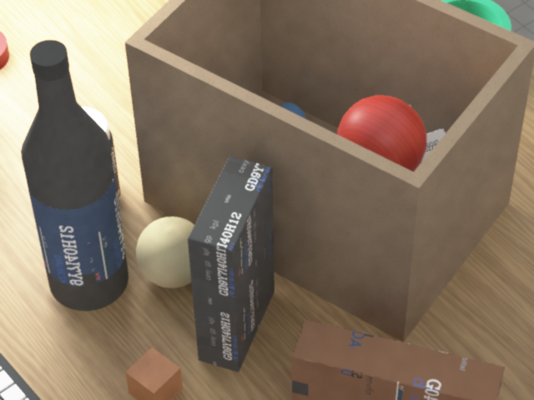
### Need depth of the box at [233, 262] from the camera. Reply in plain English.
Seen from the camera, the box at [233, 262] lies at a depth of 1.21 meters.

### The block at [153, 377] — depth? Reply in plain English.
Seen from the camera, the block at [153, 377] lies at a depth of 1.30 meters.

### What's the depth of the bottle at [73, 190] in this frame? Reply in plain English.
The bottle at [73, 190] sits 1.25 meters from the camera.

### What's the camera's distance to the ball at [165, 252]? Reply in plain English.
The ball at [165, 252] lies at roughly 1.35 meters from the camera.

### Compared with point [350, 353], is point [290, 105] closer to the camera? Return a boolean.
False

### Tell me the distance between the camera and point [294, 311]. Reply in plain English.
Looking through the camera, point [294, 311] is about 1.38 meters away.

